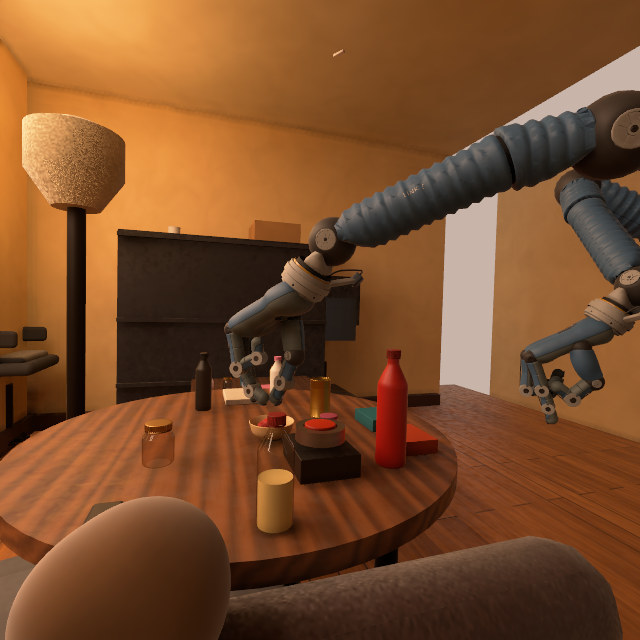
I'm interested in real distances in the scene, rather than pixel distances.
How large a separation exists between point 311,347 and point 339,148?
2256mm

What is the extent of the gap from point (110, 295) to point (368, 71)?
2.893 m

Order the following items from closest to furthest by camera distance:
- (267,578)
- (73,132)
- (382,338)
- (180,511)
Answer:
(180,511)
(267,578)
(73,132)
(382,338)

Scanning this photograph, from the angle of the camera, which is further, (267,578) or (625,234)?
(625,234)

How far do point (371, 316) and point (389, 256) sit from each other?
0.714m

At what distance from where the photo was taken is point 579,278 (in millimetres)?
3872

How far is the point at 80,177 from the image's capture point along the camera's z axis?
6.928 ft

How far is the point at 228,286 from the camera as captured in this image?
2969 millimetres

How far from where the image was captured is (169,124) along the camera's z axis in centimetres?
352.3

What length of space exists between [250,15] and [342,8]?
58.4cm

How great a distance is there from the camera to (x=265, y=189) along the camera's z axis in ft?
12.535

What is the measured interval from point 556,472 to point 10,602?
10.093 ft

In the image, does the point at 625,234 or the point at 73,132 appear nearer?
the point at 625,234

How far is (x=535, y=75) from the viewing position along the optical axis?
2.923m

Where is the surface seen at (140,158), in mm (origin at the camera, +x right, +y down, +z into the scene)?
(-1647, -1482, 3460)

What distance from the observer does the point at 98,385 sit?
3.428 metres

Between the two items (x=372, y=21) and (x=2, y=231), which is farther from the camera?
(x=2, y=231)

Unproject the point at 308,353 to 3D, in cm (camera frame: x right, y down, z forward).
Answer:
(-9.7, 28.4, 319.4)

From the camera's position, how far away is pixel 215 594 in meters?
0.357

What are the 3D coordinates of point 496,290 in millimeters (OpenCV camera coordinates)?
(2315, -387, 4947)

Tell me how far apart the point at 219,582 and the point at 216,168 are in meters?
3.834

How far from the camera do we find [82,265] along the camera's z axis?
2.283 meters

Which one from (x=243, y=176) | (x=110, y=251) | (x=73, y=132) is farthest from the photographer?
(x=243, y=176)
